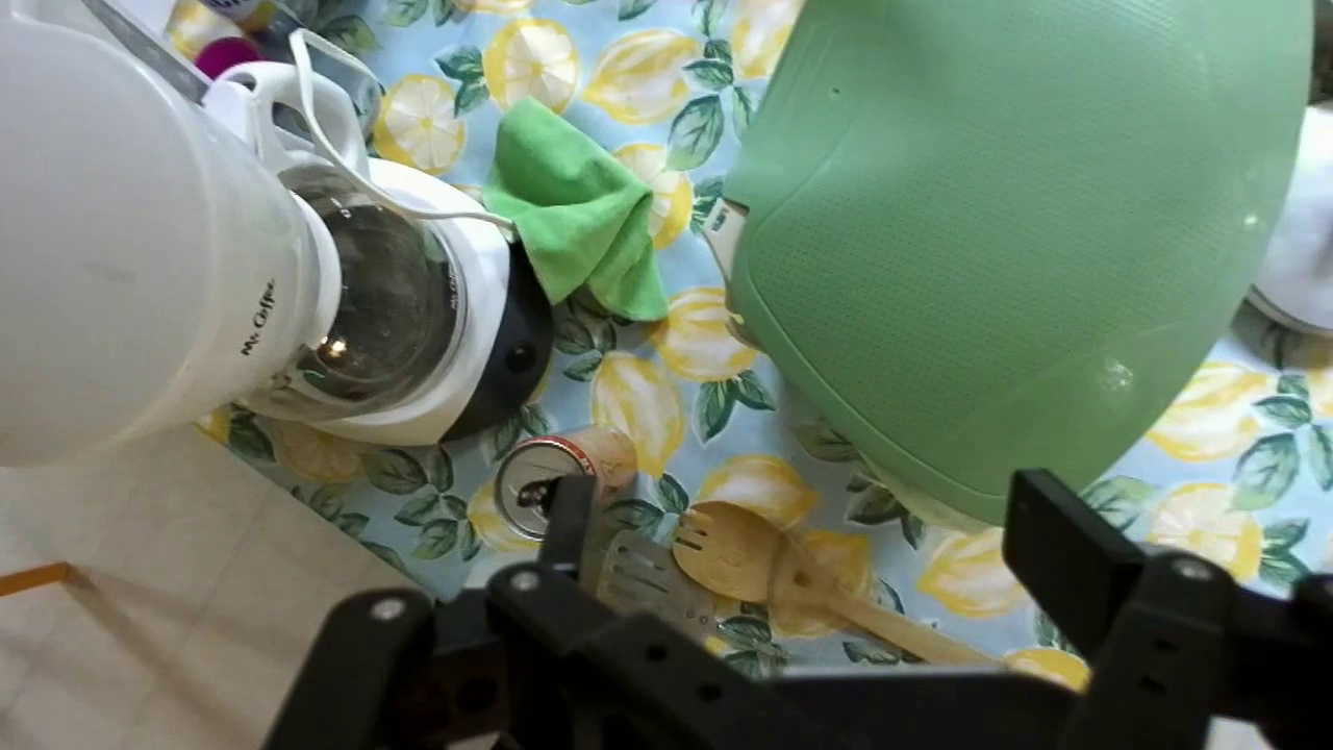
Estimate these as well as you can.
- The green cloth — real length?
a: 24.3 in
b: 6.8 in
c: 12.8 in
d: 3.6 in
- b
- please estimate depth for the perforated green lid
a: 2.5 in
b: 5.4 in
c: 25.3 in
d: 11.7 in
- d
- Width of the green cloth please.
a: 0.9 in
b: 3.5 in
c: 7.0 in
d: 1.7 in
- b
